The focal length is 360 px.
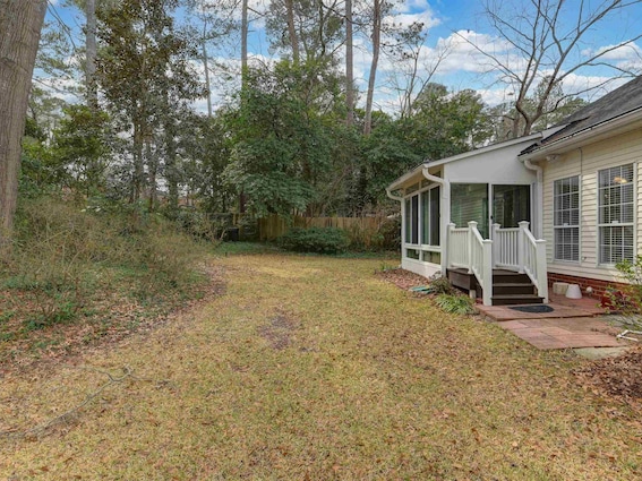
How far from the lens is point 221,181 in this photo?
59.4 feet

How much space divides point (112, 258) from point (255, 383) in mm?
3917

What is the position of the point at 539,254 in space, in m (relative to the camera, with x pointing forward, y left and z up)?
(5.88, -3.56, -0.22)

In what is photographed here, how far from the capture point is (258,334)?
4558 mm

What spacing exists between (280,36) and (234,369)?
18.9 m

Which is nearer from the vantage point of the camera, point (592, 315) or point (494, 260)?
point (592, 315)

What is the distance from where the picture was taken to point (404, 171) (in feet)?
50.4

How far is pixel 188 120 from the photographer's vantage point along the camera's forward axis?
11.1 meters

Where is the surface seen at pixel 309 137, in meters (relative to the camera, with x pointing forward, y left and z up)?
(14.53, 0.45, 4.14)

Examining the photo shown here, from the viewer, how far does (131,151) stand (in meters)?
10.1

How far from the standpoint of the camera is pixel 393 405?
283cm

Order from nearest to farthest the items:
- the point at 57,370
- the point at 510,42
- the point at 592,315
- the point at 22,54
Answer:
the point at 57,370
the point at 592,315
the point at 22,54
the point at 510,42

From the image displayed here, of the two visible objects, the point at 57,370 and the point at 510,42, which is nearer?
the point at 57,370

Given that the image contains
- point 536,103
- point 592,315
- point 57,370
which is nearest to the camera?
point 57,370

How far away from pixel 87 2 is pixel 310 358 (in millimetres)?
16672

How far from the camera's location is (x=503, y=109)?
1881 centimetres

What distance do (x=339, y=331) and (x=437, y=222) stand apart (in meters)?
4.38

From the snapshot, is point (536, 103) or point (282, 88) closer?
point (282, 88)

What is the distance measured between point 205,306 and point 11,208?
3.77 m

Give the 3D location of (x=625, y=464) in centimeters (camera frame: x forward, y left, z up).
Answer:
(212, -179, -132)

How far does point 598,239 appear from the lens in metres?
6.07

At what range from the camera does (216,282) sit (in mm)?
7862

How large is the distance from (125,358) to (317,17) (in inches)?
740
